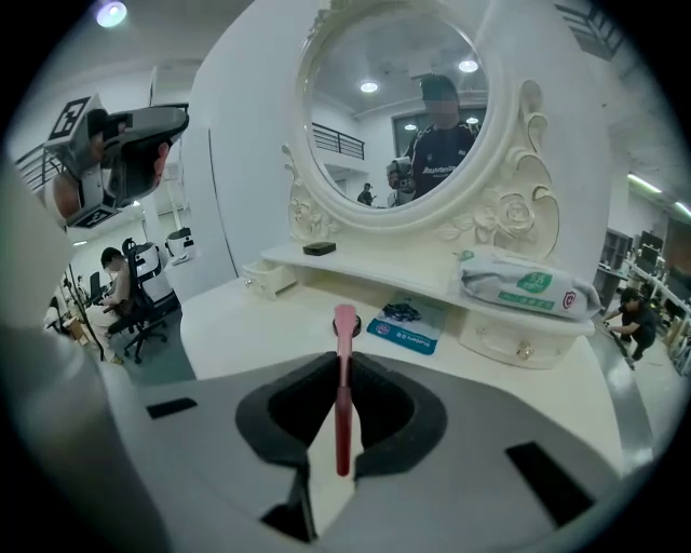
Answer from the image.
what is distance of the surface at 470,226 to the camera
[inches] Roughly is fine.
Maybe 9 inches.
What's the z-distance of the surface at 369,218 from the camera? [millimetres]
The depth is 341 millimetres.
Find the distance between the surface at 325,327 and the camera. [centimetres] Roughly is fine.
Depth: 29 centimetres.
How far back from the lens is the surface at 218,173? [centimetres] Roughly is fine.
Approximately 99 centimetres.
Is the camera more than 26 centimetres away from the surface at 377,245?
yes
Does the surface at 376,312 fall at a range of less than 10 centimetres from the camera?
no
